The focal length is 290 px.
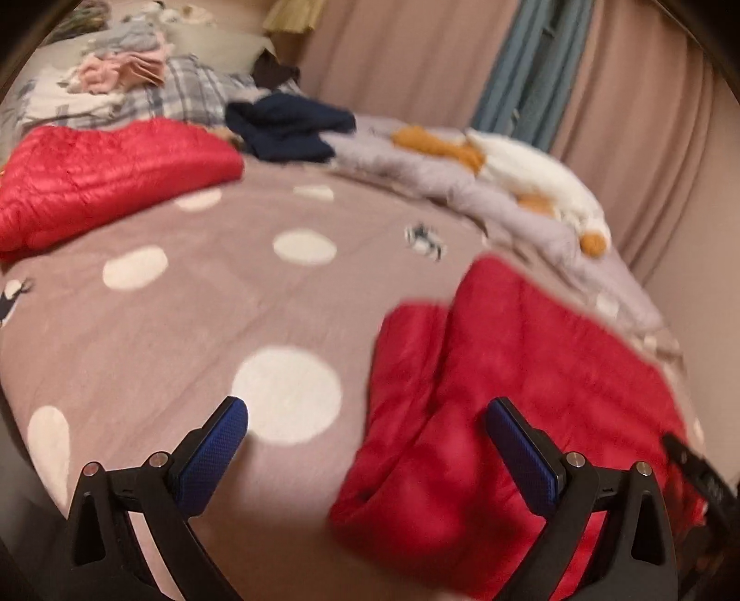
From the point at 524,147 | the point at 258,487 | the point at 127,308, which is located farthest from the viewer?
the point at 524,147

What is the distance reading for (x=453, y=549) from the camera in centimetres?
8.5

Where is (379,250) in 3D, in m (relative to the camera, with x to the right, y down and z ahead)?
(0.013, -0.082, 0.335)

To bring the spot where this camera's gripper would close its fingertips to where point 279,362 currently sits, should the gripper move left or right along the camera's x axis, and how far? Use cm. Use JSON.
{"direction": "left", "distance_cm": 5.8}

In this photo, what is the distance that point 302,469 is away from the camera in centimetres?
13.6

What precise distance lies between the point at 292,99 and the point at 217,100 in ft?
1.072

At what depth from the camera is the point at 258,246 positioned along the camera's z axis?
0.893 feet

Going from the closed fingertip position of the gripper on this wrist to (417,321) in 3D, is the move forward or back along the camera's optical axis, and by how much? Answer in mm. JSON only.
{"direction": "forward", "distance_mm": 56}

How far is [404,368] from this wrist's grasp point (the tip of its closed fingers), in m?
0.042

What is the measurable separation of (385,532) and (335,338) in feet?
0.470

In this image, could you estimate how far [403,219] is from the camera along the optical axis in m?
0.438

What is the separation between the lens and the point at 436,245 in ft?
1.315

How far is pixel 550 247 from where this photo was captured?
1.606 ft

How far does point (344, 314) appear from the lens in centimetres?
23.5

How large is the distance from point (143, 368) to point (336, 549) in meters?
0.157

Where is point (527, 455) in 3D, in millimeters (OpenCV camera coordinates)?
(52, 45, 76)

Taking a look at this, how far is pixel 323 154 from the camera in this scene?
0.548m

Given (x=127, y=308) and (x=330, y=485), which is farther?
(x=127, y=308)

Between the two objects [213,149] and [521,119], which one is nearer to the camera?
[213,149]

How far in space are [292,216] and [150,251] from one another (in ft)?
0.605

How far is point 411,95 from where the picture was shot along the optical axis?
3.464 ft

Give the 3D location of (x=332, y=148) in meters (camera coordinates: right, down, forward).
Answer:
(-0.082, -0.394, 0.570)

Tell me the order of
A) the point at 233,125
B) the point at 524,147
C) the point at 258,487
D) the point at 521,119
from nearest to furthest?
the point at 258,487 < the point at 233,125 < the point at 524,147 < the point at 521,119

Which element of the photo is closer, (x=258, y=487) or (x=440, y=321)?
(x=258, y=487)

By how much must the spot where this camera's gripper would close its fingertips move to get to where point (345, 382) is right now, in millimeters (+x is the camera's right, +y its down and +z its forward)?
(-15, 6, 57)

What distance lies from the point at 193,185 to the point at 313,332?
0.300 meters

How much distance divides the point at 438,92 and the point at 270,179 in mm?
1136
